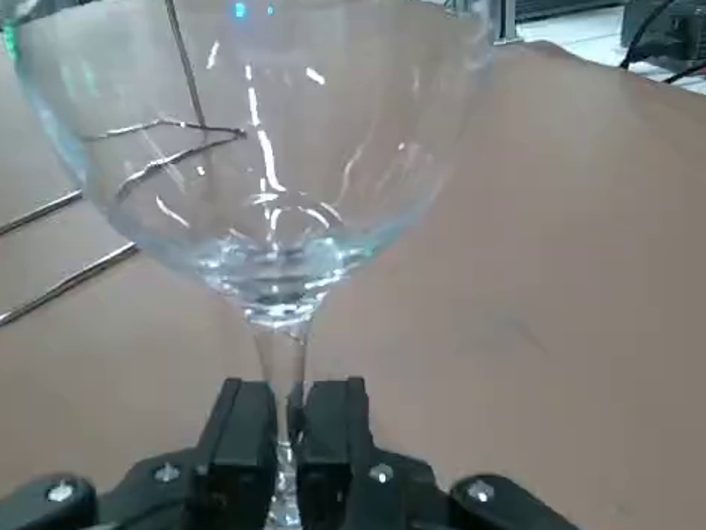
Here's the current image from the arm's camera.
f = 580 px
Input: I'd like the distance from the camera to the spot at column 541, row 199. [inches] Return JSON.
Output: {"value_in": 13.8}
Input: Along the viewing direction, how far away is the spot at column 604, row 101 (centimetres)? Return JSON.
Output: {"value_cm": 48.5}
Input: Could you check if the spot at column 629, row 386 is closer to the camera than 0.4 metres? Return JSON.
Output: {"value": true}
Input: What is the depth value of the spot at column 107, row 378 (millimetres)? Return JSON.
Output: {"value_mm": 250}
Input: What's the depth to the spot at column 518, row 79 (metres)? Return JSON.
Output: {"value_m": 0.570}
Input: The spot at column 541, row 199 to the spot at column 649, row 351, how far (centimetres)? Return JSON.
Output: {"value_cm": 13.9}
